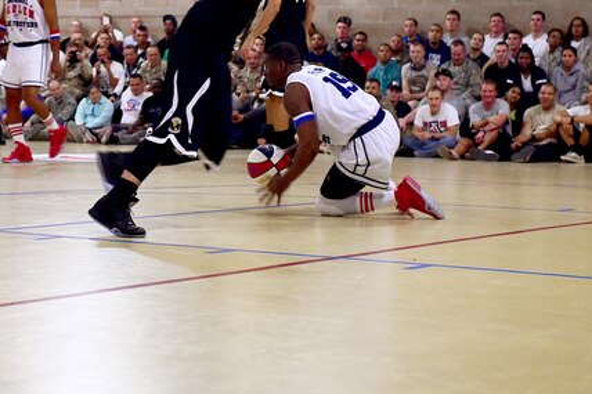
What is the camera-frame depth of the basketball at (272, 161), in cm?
825.0
